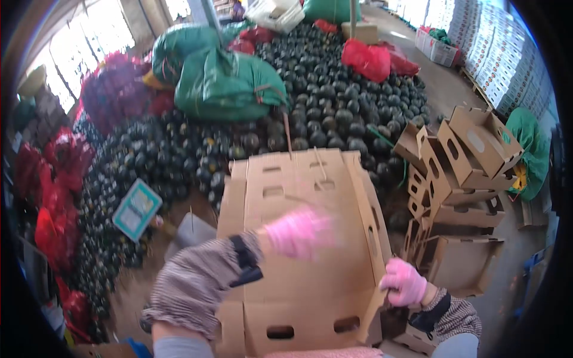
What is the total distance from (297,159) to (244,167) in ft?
0.556

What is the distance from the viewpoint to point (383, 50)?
116.7cm

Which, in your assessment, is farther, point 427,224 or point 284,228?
point 427,224

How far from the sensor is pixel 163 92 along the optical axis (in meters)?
1.472

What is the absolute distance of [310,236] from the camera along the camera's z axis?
1.115ft

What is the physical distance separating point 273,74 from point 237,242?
3.653 feet

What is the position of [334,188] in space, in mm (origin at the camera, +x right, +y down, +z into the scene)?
(133, 52, 481)

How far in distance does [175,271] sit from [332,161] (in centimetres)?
48.5

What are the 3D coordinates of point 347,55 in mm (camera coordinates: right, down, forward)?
(521, -956, 1254)

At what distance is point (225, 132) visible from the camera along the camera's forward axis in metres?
1.105

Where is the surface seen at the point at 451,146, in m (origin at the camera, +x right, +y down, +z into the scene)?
(0.479, -0.066, 0.360)

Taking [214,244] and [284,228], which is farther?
[284,228]

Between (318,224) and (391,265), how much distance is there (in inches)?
7.04

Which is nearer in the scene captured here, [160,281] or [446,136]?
[160,281]

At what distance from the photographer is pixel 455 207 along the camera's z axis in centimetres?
33.3

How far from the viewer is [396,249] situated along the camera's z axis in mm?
671

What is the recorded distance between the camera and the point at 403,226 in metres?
0.693

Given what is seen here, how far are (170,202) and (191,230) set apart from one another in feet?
0.967

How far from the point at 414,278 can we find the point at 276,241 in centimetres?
28.4

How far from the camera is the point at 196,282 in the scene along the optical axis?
0.656 ft

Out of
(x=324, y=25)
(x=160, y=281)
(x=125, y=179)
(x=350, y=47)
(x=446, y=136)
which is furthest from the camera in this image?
(x=324, y=25)

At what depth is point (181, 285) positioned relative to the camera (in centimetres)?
18.4

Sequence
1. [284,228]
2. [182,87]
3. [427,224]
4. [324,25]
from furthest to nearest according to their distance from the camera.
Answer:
[324,25], [182,87], [427,224], [284,228]
